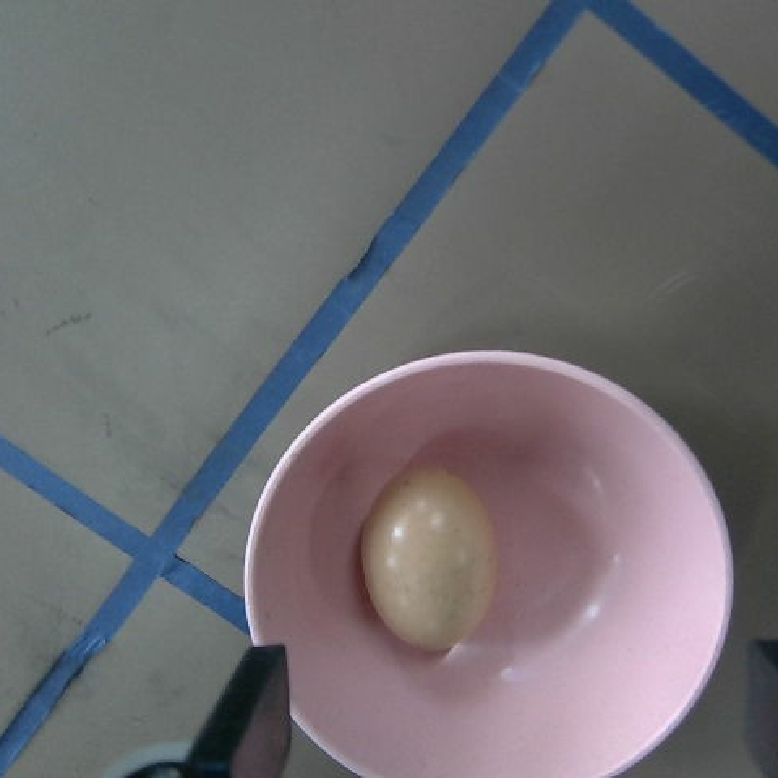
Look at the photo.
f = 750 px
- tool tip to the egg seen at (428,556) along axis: 7.7 cm
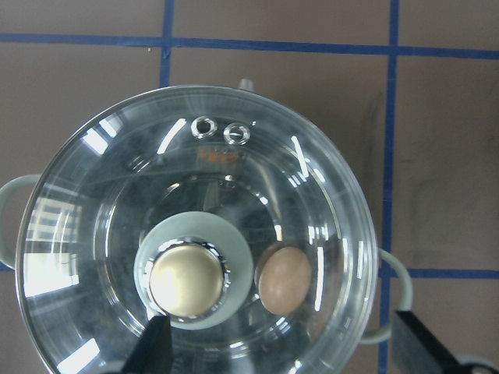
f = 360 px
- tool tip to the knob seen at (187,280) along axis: 2.3 cm
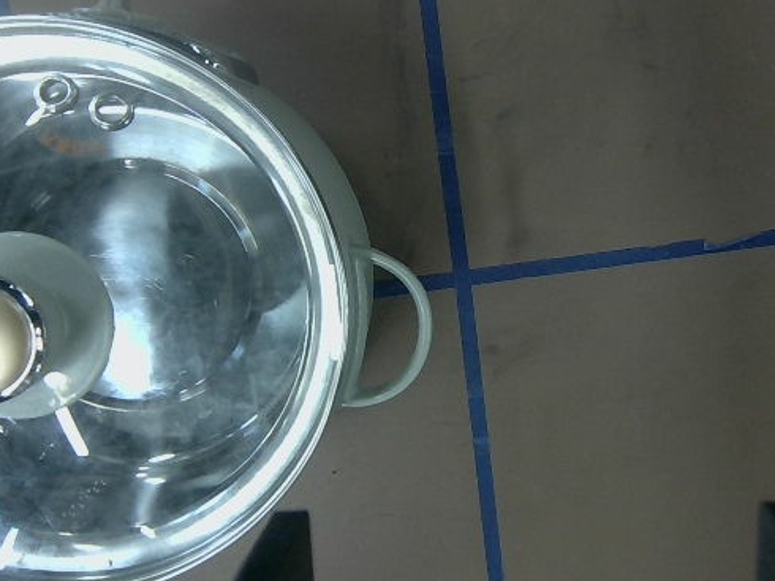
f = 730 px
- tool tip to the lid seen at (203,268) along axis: 19.7 cm
